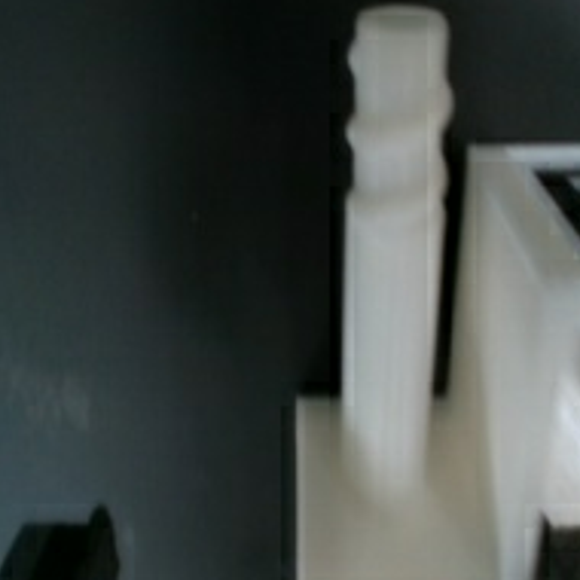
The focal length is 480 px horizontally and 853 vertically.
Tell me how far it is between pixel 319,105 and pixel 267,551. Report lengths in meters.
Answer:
about 0.06 meters
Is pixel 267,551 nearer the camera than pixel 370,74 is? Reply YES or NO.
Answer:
NO
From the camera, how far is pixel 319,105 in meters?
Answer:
about 0.08 meters
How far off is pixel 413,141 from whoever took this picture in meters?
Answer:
about 0.07 meters
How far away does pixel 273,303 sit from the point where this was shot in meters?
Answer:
about 0.09 meters
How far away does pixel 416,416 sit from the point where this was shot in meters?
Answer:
about 0.08 meters
